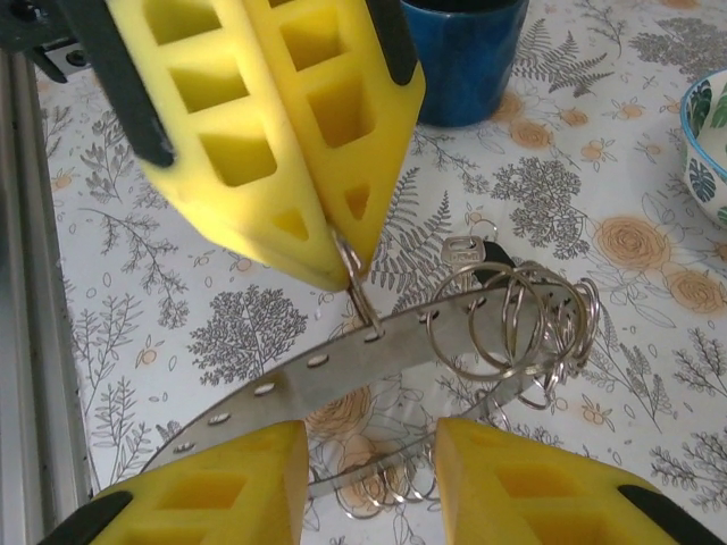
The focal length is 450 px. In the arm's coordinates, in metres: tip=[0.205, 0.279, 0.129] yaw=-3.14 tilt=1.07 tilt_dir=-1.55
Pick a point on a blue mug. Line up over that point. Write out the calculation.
Blue mug: pixel (466, 58)
Where the gripper would land: (383, 518)
Gap right in the image ≈ 0.061 m
Gap up in the image ≈ 0.241 m
Image right, in the arm's axes = (cos(yaw), sin(yaw)) = (cos(-3.14), sin(-3.14)) = (-1.000, -0.002)
Image up, in the arm's axes = (-sin(yaw), cos(yaw)) = (0.002, -1.000)
Move = gap right × image right + gap up × image up = 0.061 × (-1.000, -0.002) + 0.241 × (0.002, -1.000) = (-0.061, -0.241) m
Goal = tip + move = (0.205, 0.279) + (-0.061, -0.241) = (0.144, 0.038) m
Distance to move = √((-0.061)² + (-0.241)²) = 0.249 m
Lined up to begin with (within 0.02 m)? 0.249 ≥ 0.02, so no
